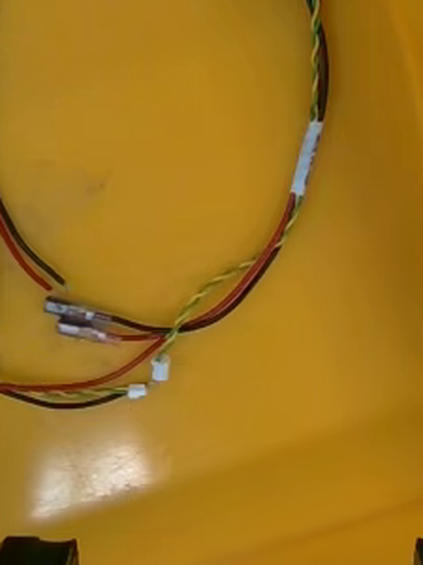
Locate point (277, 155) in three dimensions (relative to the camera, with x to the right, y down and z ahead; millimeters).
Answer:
(21, -40, 231)

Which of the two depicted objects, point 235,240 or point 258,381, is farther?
point 258,381

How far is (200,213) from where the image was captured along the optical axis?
0.239m

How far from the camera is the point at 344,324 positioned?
256mm

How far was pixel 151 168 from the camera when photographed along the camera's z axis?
0.233 meters

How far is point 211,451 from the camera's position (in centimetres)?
27.8

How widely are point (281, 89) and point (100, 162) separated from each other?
6.1 centimetres

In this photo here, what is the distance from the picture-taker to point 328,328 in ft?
0.843

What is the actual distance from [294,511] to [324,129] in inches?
5.81

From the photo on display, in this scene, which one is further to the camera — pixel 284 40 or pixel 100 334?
pixel 100 334

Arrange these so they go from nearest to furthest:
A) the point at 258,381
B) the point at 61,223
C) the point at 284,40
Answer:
the point at 284,40 < the point at 61,223 < the point at 258,381

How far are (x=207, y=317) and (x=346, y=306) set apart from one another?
1.86 inches

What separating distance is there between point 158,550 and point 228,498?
36 mm

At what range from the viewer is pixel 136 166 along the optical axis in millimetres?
233

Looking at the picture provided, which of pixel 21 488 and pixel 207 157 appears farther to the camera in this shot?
pixel 21 488

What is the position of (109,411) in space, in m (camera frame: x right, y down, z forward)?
(-0.036, 0.045, 0.271)

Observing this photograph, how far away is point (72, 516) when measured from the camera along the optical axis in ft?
0.956

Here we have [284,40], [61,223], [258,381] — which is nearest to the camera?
[284,40]

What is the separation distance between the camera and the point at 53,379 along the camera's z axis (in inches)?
10.45

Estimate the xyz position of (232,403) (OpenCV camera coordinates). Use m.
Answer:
(0.008, 0.042, 0.270)

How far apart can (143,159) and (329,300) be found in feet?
0.258

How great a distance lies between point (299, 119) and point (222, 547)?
0.554 ft

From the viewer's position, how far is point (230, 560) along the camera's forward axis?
0.982 feet
